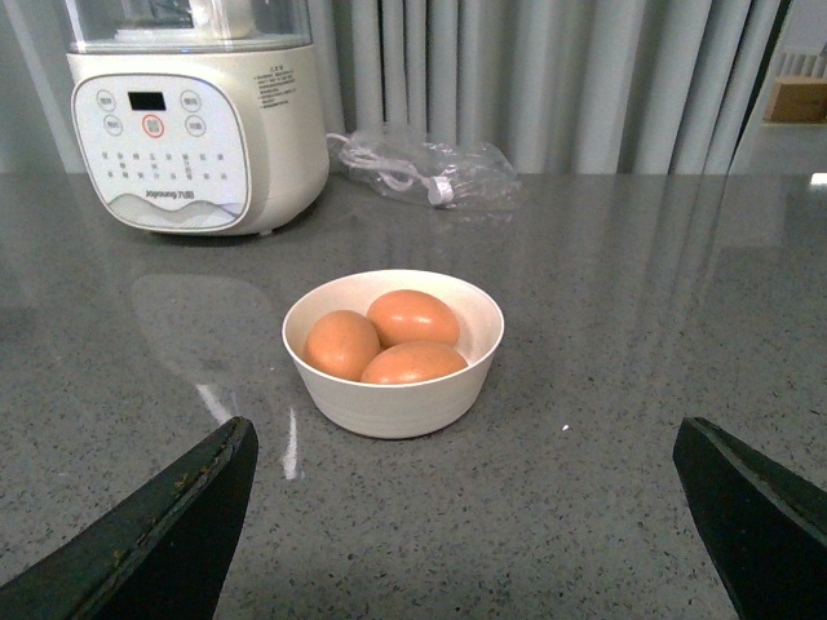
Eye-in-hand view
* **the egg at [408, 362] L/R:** left
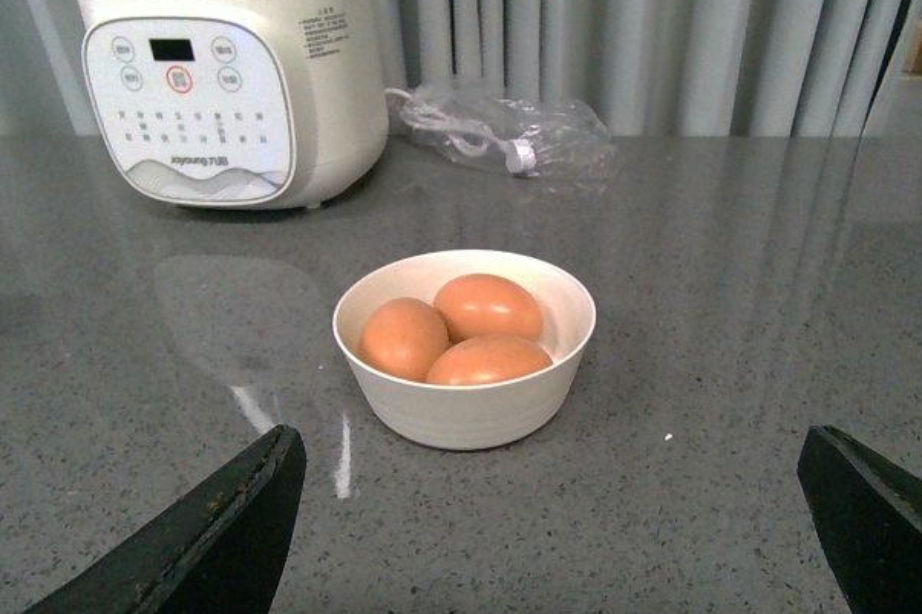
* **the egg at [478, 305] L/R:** left
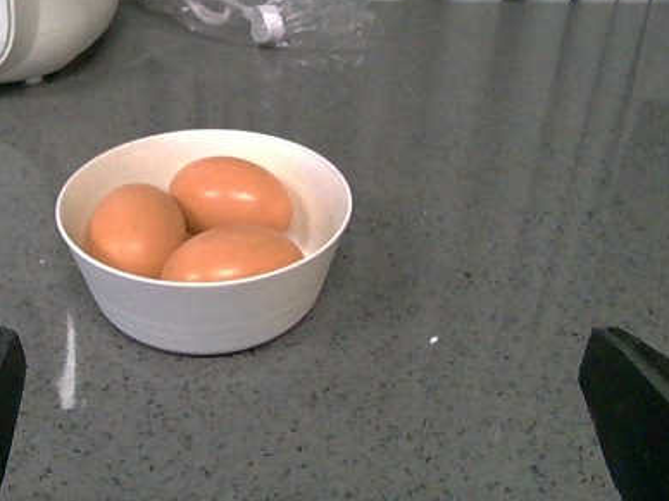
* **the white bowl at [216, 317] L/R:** left
